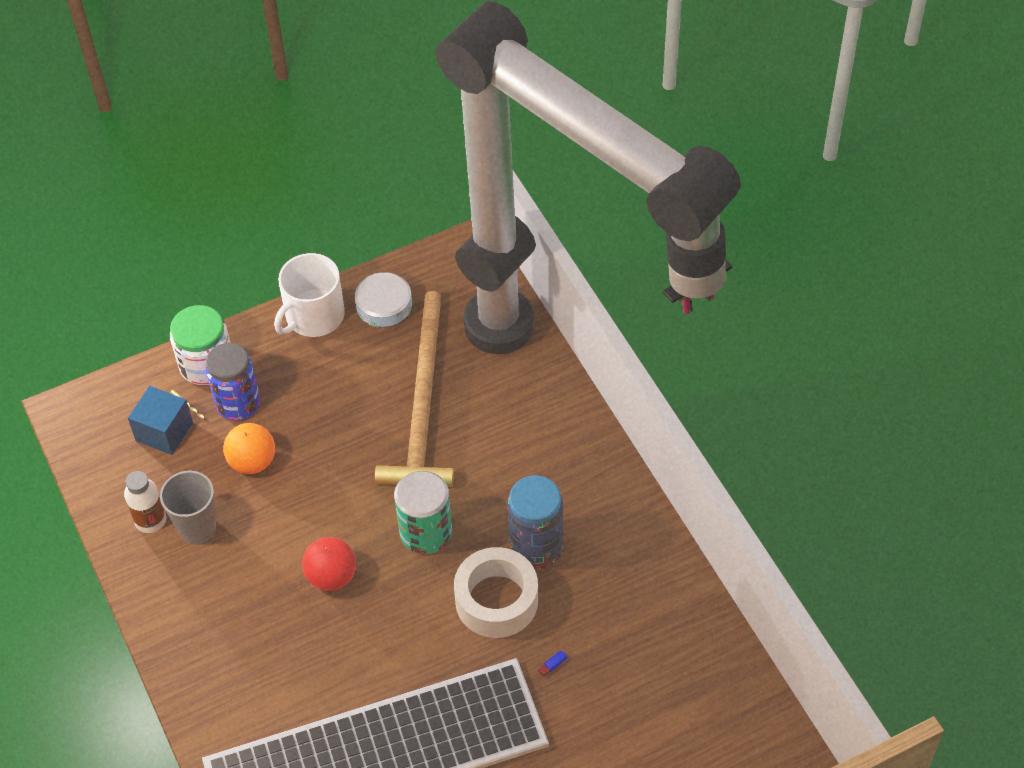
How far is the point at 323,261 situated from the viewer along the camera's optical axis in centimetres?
285.9

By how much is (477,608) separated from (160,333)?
137.3cm

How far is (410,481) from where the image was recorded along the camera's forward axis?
2.602m

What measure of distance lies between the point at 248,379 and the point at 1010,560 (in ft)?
4.786

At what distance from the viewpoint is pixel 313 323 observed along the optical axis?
2.851m

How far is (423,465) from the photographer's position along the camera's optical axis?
2.727 metres

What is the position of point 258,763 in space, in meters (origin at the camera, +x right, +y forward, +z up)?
(-0.329, 2.475, -0.493)

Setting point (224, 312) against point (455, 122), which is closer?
point (224, 312)

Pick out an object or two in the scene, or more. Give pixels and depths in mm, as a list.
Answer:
- can [383, 300]: 2871 mm
- cup [190, 505]: 2688 mm

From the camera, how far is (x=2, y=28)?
4184 millimetres

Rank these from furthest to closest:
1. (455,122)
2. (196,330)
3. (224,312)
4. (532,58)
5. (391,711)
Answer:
(455,122) > (224,312) > (196,330) > (391,711) > (532,58)

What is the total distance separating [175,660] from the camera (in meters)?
2.580

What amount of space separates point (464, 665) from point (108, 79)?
6.590 ft

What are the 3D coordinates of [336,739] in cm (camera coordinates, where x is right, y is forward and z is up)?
(-22.9, 249.2, -46.5)

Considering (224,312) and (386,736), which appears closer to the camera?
(386,736)

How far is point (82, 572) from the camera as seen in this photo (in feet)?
11.202

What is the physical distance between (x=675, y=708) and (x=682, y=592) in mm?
174

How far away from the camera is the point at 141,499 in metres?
2.627
